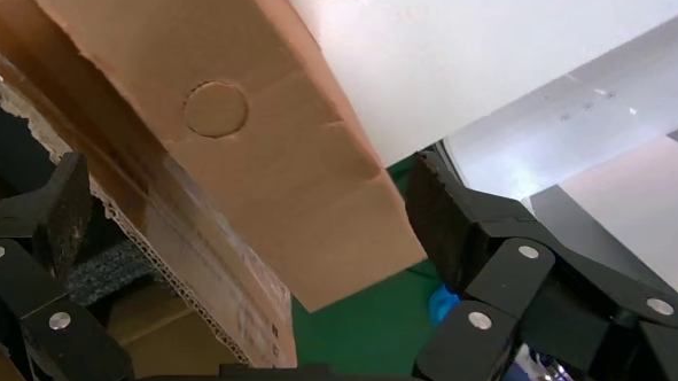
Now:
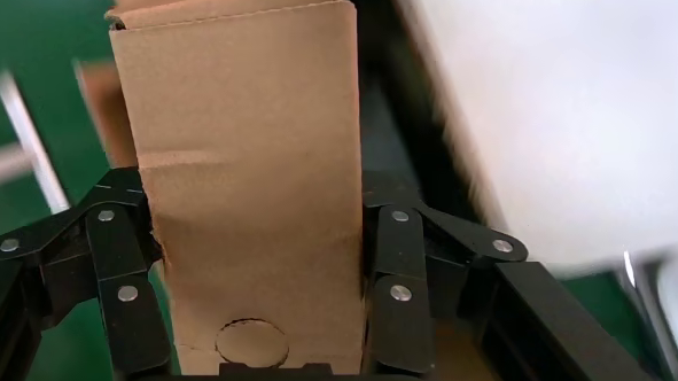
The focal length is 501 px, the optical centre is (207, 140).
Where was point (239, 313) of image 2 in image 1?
moved
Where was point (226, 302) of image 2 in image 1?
moved
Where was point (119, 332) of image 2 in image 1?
on the gripper
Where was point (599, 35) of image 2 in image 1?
out of view
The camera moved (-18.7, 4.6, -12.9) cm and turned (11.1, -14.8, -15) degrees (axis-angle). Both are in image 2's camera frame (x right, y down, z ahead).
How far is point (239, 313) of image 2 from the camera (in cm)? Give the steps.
In image 1: it moved, so can't triangulate
Depth: about 13.6 cm
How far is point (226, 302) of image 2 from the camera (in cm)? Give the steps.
In image 1: it moved, so can't triangulate
Depth: about 13.5 cm
